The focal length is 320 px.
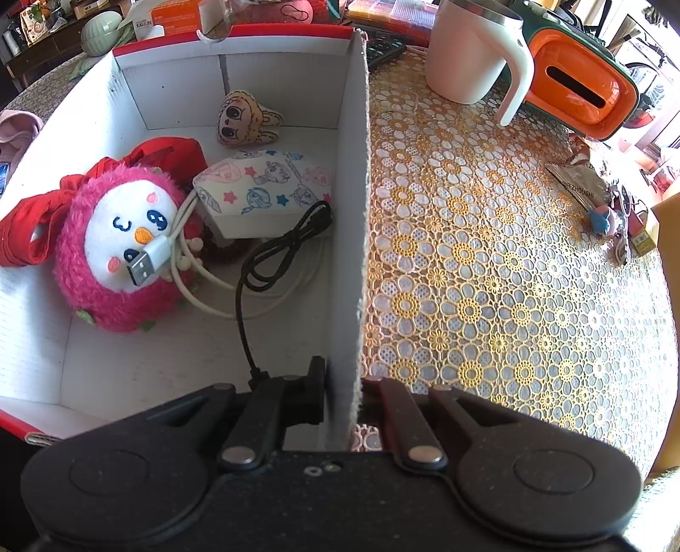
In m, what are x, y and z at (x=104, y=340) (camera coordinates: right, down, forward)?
(-0.152, 0.030, 0.156)

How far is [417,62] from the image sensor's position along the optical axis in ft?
1.00

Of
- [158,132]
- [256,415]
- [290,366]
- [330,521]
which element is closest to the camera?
[330,521]

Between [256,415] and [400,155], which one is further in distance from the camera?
[400,155]

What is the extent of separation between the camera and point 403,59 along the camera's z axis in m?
0.31

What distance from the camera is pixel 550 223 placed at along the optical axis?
22.2cm

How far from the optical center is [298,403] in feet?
0.28

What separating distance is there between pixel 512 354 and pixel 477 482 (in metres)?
0.17

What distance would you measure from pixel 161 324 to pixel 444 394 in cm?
16.2

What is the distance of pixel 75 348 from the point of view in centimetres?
14.9

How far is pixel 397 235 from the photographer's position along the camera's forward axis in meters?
0.22

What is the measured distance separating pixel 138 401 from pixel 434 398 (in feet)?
0.52

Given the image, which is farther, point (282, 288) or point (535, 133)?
point (535, 133)

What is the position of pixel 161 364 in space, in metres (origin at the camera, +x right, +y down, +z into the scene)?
(-0.102, 0.041, 0.153)

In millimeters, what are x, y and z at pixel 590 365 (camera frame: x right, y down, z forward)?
(190, 56, 181)

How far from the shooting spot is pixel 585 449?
0.156 feet

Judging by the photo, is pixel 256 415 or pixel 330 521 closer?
pixel 330 521

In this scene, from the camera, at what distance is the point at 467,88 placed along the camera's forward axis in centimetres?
25.5

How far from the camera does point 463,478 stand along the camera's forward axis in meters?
0.05

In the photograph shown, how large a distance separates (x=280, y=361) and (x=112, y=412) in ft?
0.37

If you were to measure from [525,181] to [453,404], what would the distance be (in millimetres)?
249

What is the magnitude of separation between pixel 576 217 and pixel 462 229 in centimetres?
12.7

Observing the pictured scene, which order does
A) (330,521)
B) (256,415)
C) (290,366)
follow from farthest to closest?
(290,366), (256,415), (330,521)
